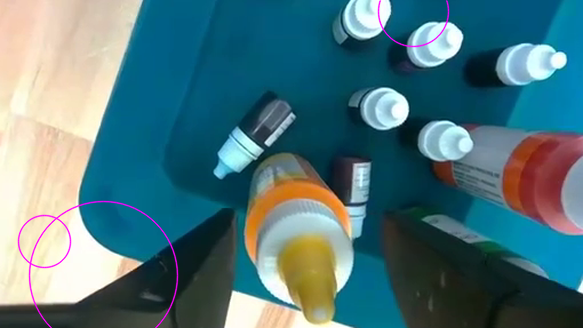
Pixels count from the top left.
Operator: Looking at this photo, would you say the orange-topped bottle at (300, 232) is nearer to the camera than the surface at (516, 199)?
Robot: yes
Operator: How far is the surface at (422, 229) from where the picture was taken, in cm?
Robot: 9 centimetres
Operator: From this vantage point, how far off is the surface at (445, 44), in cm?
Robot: 15 centimetres
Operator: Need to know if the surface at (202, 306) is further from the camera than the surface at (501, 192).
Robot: no
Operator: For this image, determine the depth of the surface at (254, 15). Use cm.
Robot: 18 centimetres
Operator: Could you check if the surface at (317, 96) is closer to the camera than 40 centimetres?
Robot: yes
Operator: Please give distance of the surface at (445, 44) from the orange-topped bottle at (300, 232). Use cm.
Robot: 10 centimetres
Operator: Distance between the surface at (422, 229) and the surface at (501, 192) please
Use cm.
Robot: 7 centimetres
